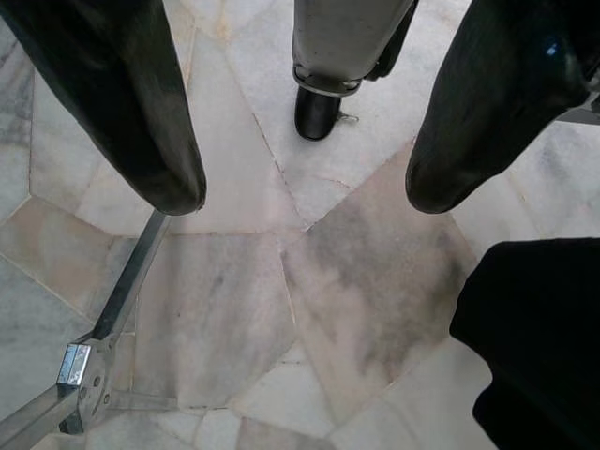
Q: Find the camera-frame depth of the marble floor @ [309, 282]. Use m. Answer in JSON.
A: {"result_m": 0.636}
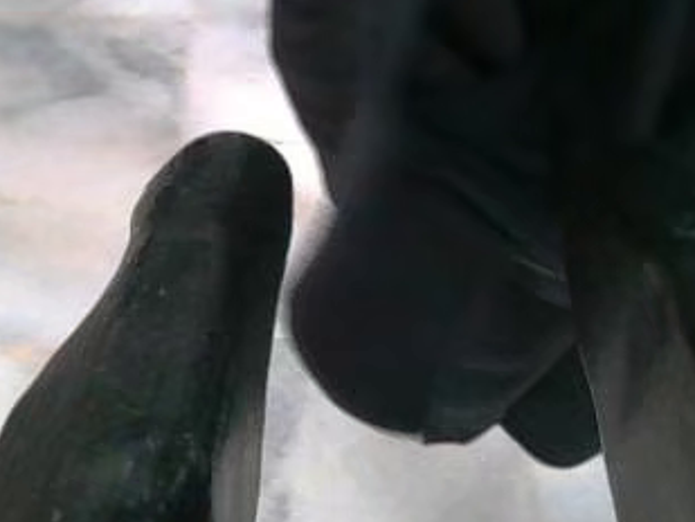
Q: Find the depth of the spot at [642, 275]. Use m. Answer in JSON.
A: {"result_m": 0.074}
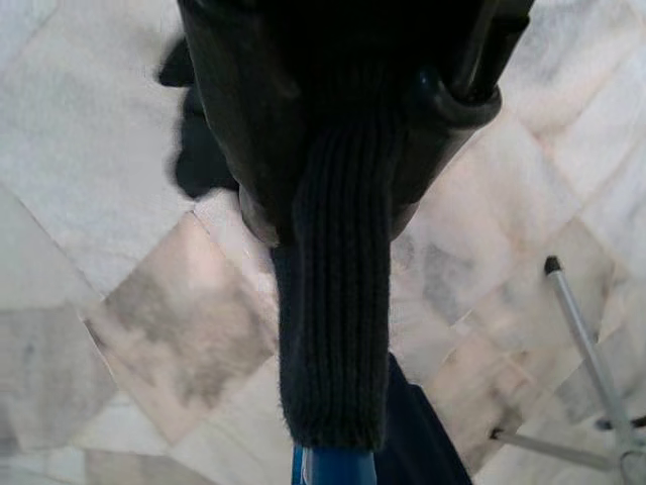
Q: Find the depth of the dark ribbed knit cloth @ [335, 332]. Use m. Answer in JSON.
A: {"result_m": 0.057}
